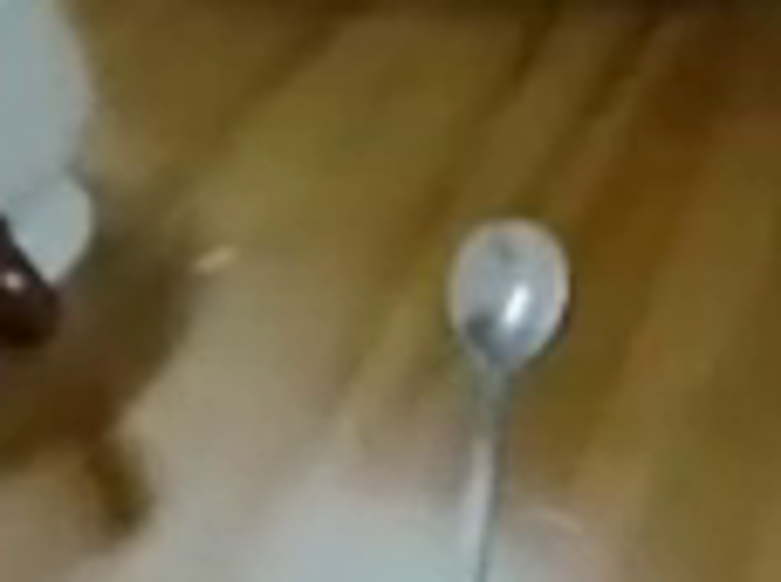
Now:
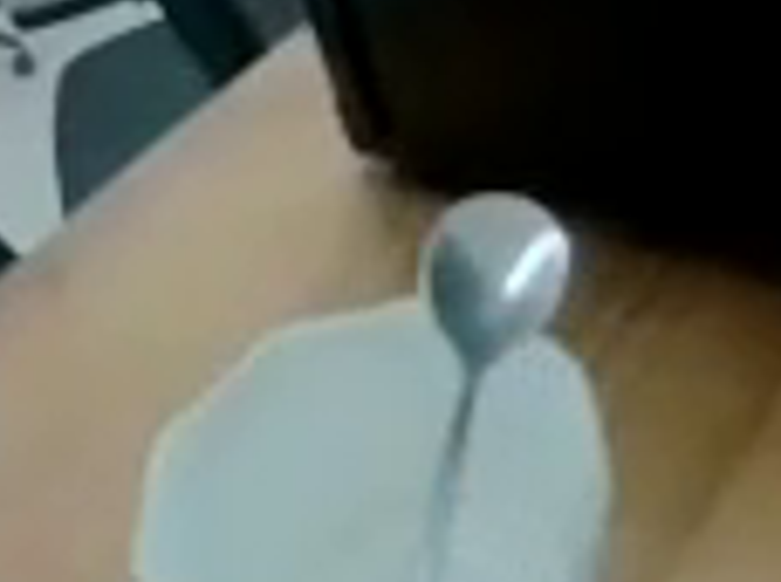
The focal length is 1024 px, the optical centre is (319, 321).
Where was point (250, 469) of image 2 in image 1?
out of view
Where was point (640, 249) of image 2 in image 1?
out of view
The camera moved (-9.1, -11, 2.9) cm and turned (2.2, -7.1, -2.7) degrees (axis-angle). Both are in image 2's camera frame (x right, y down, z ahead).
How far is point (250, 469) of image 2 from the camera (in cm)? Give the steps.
Match in image 1: out of view, so can't triangulate
Estimated depth ≈ 24.4 cm
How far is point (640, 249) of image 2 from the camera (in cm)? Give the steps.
Match in image 1: out of view, so can't triangulate
Estimated depth ≈ 36.9 cm
